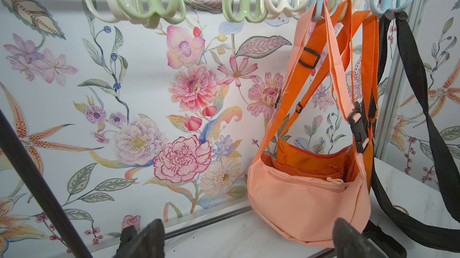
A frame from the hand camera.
Prompt: How do I reposition the tool tip sideways and up or down so it's aimed at the blue hook at (317, 0) (centimetres)?
Response: right 10.8 cm / up 12.8 cm

Prompt: Looking at the image, how far left or right of the fingertips is the peach bag at (306, 201) (centimetres)?
Response: right 12.6 cm

Prompt: If I'm looking through this camera, how far away is the blue hook at (317, 0) (centimetres)?
Response: 28.6 cm

Prompt: How far does the hand need to go straight ahead to be even with the peach bag at (306, 201) (centimetres)?
Response: 22.5 cm

